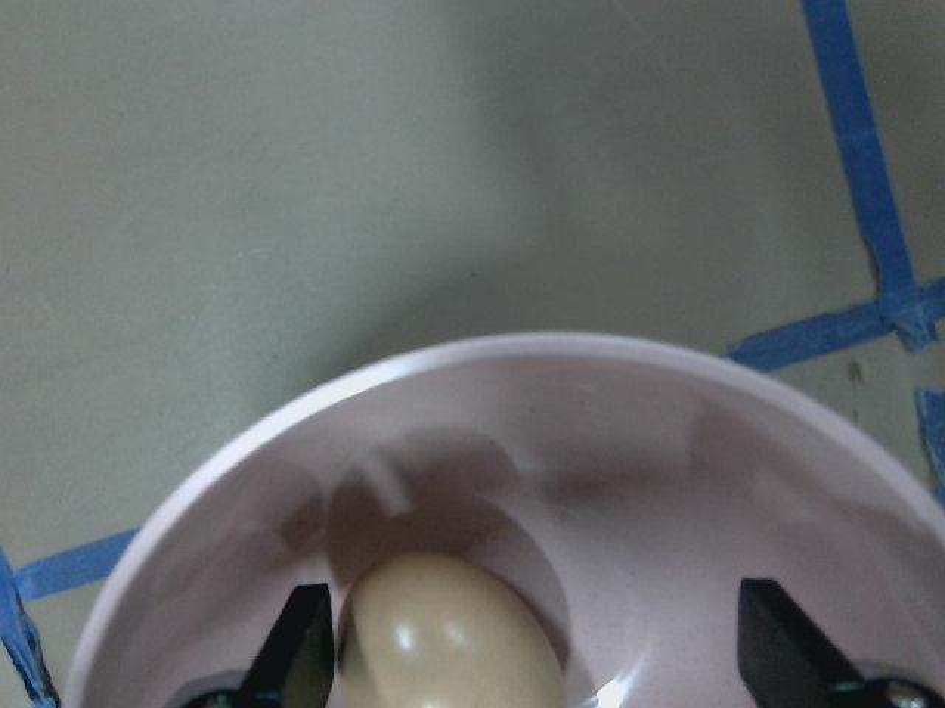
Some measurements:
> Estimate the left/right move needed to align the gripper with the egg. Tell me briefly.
About 1.7 centimeters left, I think.
